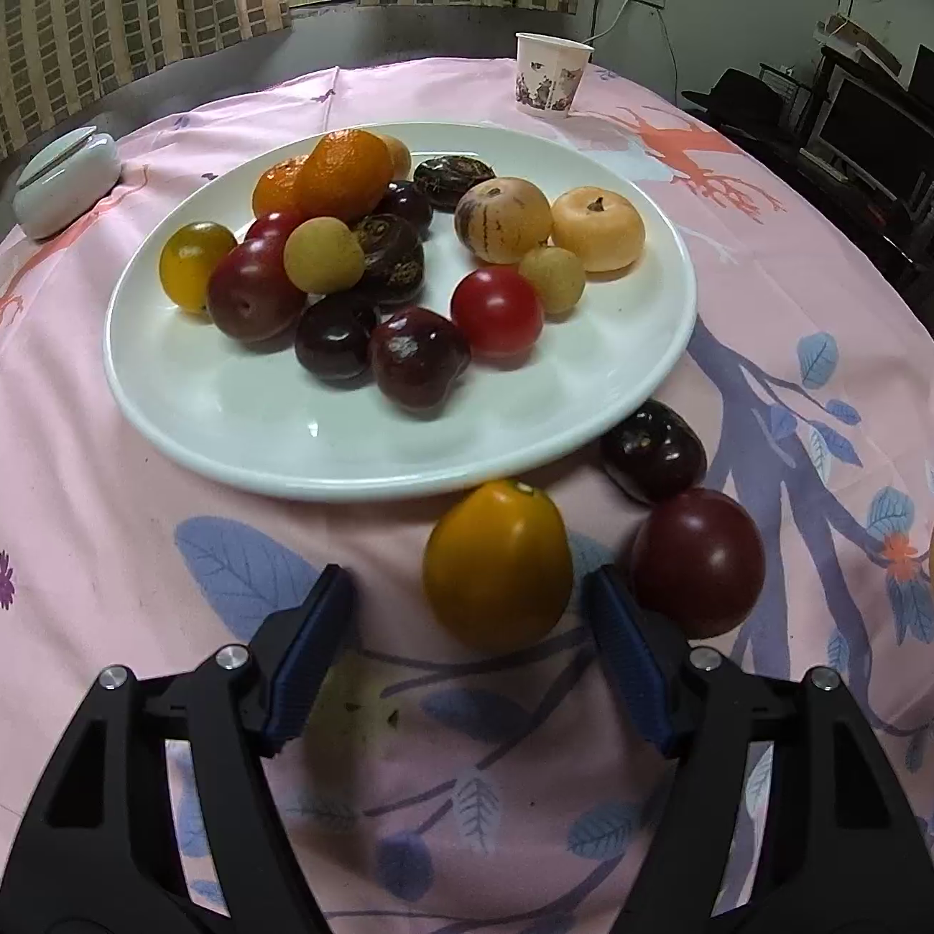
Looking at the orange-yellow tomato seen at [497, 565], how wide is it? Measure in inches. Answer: The orange-yellow tomato seen at [497, 565]: about 1.5 in.
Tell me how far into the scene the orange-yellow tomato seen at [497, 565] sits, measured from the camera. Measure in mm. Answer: Roughly 92 mm from the viewpoint.
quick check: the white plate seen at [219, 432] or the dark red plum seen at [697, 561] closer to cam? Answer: The dark red plum is the nearer one.
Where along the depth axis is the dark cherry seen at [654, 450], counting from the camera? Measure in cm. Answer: I'd say 11.9 cm.
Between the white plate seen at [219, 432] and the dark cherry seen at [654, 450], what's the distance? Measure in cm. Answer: About 13.6 cm, straight-line.
